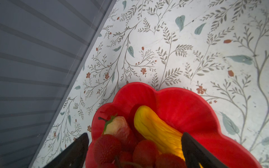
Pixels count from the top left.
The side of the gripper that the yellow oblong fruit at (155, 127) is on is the right.
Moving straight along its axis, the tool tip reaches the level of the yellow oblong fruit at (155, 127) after 0.047 m.
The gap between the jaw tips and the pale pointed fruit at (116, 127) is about 0.084 m.
